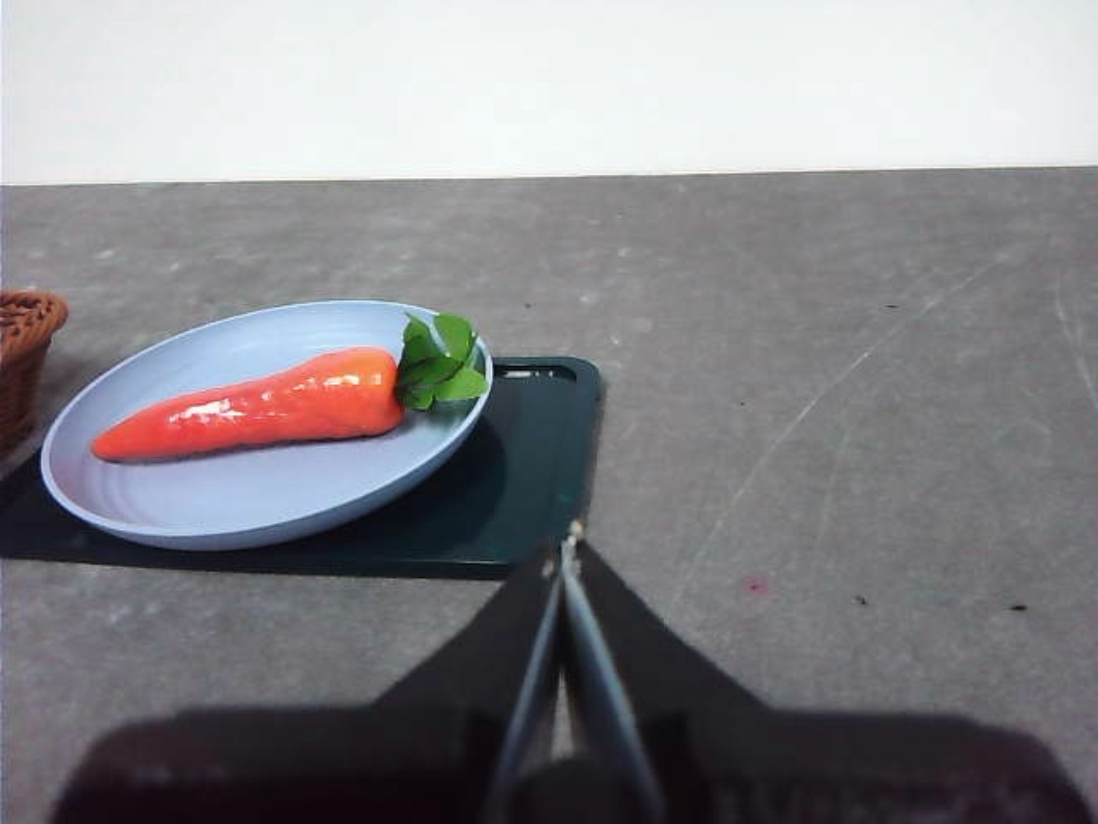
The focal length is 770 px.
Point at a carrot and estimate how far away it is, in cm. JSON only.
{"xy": [349, 393], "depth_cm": 34.7}
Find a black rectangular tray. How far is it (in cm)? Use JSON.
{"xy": [508, 493], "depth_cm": 33.4}
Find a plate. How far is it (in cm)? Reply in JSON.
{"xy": [242, 498], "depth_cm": 33.5}
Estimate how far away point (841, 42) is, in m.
0.648
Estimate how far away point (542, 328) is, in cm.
47.7
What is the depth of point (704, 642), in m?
0.268
